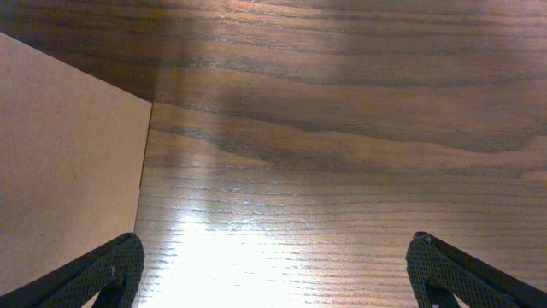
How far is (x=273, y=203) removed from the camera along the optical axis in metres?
0.150

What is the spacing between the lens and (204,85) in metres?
0.151

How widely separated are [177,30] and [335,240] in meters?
0.143

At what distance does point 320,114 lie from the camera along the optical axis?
0.495 ft

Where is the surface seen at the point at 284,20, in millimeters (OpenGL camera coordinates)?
(7, 72, -152)

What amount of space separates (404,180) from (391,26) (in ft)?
0.278

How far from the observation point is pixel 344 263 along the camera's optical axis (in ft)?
0.490

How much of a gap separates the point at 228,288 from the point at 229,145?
77mm

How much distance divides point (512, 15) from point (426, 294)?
0.534ft

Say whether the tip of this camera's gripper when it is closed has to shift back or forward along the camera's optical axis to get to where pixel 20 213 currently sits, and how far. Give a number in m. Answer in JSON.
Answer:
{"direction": "back", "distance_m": 0.019}

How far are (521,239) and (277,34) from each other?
17.4 cm

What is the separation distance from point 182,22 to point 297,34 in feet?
0.209

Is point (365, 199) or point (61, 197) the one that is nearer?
point (61, 197)

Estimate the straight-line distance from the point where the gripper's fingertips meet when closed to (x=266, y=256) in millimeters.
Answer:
58

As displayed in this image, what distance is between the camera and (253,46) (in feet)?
0.496

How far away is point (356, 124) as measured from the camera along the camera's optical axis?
151 millimetres

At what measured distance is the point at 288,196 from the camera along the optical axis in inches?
5.90

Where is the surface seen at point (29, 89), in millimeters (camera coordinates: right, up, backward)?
(-65, 17, -74)

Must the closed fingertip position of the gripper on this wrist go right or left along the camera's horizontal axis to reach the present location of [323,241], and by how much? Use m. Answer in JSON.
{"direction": "right", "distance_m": 0.029}

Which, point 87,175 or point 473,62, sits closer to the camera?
point 87,175

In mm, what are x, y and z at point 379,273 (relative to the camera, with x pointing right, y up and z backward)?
(58, -65, -149)

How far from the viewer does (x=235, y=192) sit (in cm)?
15.0

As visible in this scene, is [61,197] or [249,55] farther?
[249,55]

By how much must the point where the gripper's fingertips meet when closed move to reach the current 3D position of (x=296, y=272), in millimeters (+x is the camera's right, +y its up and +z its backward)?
(14, -30, -54)

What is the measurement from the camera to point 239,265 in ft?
0.489
